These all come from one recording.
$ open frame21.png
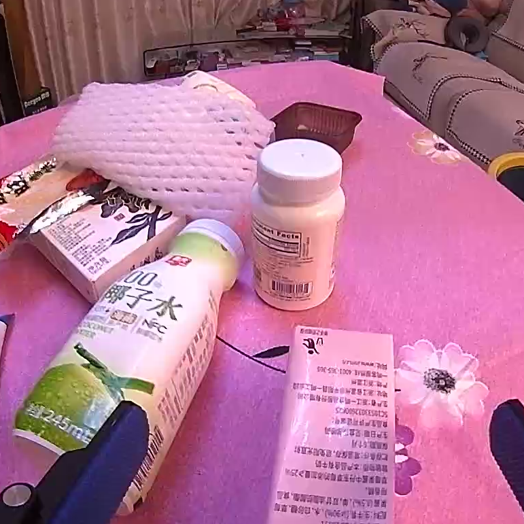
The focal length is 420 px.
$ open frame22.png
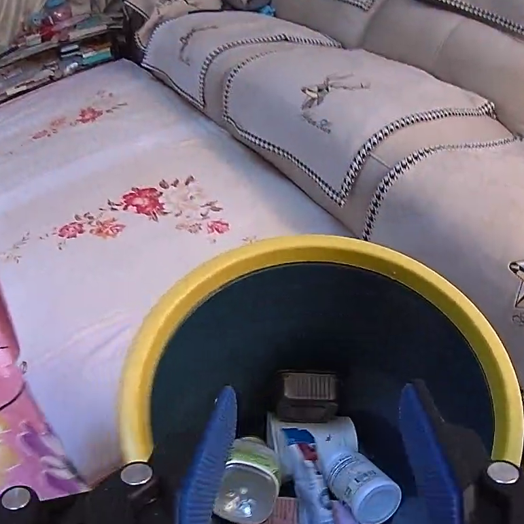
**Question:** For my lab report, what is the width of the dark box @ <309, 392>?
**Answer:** 5.3 centimeters

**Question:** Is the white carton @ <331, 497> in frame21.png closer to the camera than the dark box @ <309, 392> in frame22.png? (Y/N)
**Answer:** Y

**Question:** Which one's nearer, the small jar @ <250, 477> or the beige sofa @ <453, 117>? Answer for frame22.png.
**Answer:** the small jar

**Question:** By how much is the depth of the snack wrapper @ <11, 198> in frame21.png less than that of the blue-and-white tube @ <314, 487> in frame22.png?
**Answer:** 13.2 centimeters

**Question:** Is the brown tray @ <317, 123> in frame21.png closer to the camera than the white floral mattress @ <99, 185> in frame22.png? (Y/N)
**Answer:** Y

